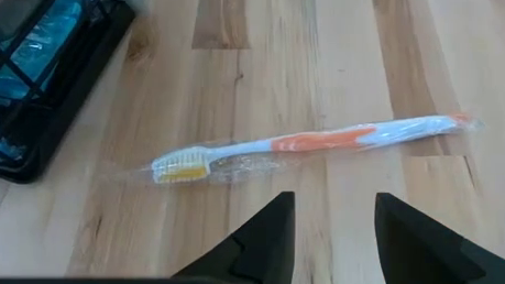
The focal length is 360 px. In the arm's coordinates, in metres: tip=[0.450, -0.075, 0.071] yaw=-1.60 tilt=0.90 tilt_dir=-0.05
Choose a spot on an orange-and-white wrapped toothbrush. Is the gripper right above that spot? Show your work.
Orange-and-white wrapped toothbrush: at (307, 149)
Going straight down, the gripper lands at: (317, 266)
Gap right in the image ≈ -0.005 m
Gap up in the image ≈ 0.066 m
Image right, in the arm's axes = (cos(yaw), sin(yaw)) = (cos(-1.60), sin(-1.60)) = (-0.029, -1.000)
Image up, in the arm's axes = (-sin(yaw), cos(yaw)) = (1.000, -0.029)
Move = gap right * image right + gap up * image up = -0.005 * (-0.029, -1.000) + 0.066 * (1.000, -0.029) = (0.066, 0.003) m
Target = tip + move = (0.450, -0.075) + (0.066, 0.003) = (0.516, -0.072) m
Distance to move = sqrt(0.066^2 + 0.003^2) = 0.066 m
Lined up (within 0.02 m)? 0.066 >= 0.02, so no
